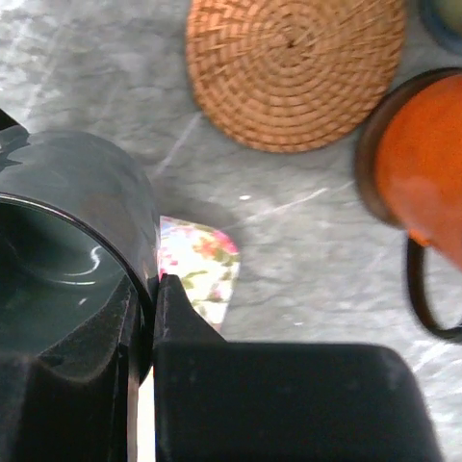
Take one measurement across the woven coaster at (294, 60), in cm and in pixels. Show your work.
True size ≈ 10.3 cm
Opposite edges: (190, 76), (393, 76)
Size in pixels = 393 − 190 = 203 px
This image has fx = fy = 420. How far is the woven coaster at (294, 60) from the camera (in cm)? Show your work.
Depth = focal length × true size ÷ size in pixels = 420 × 10.3 ÷ 203 = 21.3 cm
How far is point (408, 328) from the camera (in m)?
0.278
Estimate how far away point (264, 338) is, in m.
0.276
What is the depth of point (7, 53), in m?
0.204
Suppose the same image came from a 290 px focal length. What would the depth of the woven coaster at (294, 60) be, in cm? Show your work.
Depth = focal length × true size ÷ size in pixels = 290 × 10.3 ÷ 203 = 14.7 cm
